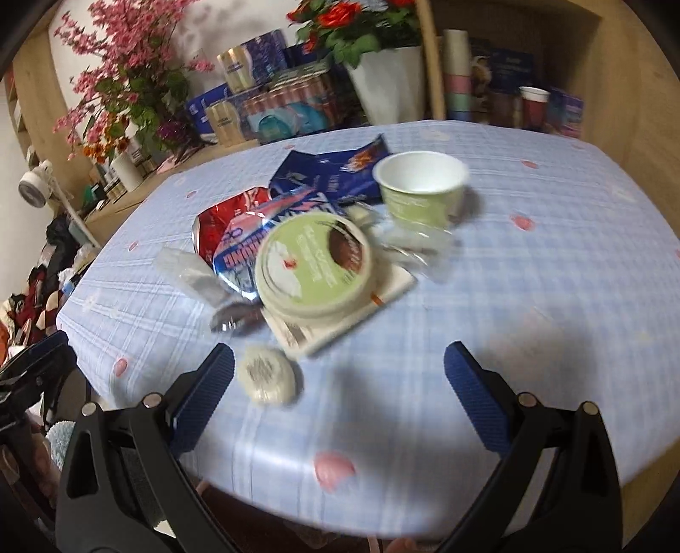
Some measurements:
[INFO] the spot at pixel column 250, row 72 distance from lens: 58.1cm.
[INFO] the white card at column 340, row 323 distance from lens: 17.9cm.
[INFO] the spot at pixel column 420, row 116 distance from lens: 49.9cm.
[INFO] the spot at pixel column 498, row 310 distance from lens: 16.8cm.
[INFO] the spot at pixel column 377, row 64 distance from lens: 38.8cm.
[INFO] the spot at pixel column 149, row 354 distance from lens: 20.9cm.
